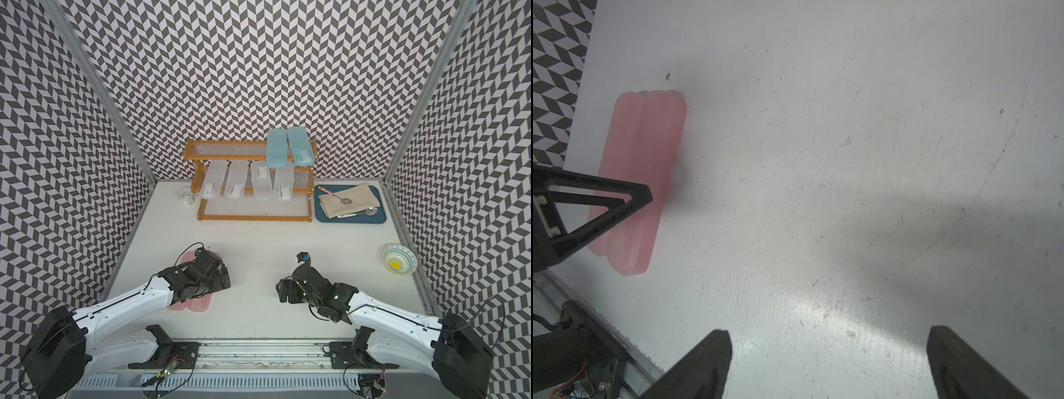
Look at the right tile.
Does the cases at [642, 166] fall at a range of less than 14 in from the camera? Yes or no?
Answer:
Yes.
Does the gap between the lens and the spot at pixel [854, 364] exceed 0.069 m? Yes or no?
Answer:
Yes.
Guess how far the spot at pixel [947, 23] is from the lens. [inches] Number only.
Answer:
5.8
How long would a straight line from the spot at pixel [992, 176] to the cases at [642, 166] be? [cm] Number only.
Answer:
33.8
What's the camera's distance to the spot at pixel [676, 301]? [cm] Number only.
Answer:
23.6
